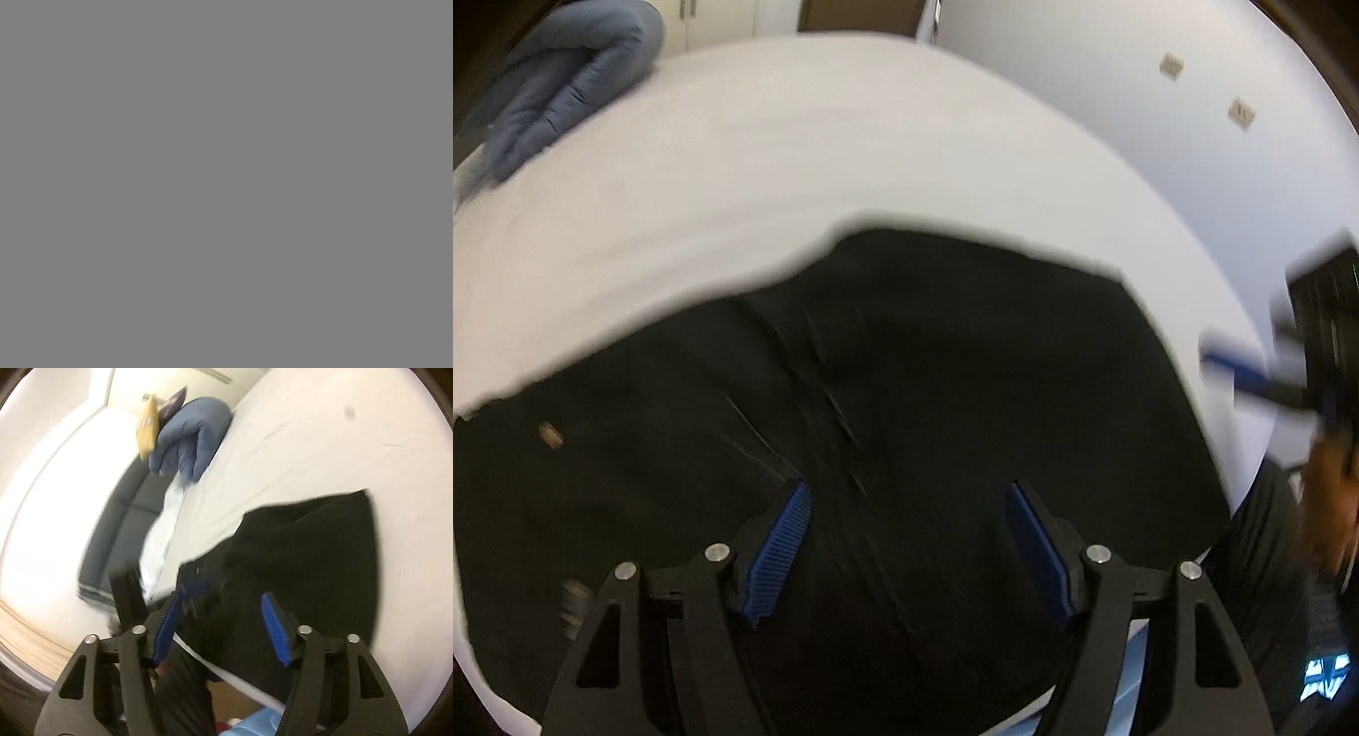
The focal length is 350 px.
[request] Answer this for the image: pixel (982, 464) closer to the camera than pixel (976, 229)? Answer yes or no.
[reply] yes
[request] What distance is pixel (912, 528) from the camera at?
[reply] Pixel (912, 528) sits about 5 inches away.
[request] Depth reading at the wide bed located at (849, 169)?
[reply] 8 inches from the camera.
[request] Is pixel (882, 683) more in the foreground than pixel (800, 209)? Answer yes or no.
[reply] yes
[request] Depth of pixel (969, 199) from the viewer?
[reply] Depth: 9 inches.
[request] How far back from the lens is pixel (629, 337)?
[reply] It's roughly 5 inches from the lens.
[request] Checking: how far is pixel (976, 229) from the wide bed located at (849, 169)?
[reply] I get 4 inches.
